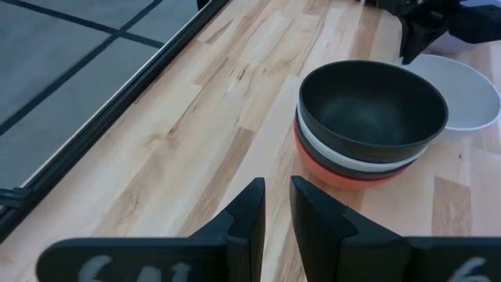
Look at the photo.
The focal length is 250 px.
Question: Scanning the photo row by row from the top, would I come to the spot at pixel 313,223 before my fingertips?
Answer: No.

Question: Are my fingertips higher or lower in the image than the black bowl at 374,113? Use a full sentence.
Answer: The fingertips are lower in the image.

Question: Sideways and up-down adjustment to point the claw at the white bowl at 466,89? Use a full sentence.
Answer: In its own frame, the gripper should go toward the white bowl at 466,89 by 0.302 m right and 0.004 m up.

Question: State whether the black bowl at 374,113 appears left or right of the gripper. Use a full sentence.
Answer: For alignment with the black bowl at 374,113, the direction of travel is right.

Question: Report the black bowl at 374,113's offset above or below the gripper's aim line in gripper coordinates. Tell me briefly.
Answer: It's 0.020 m down in the gripper's frame.

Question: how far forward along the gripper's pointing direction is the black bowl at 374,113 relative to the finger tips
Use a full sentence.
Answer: To be level with the black bowl at 374,113, the gripper must still advance 0.231 m.

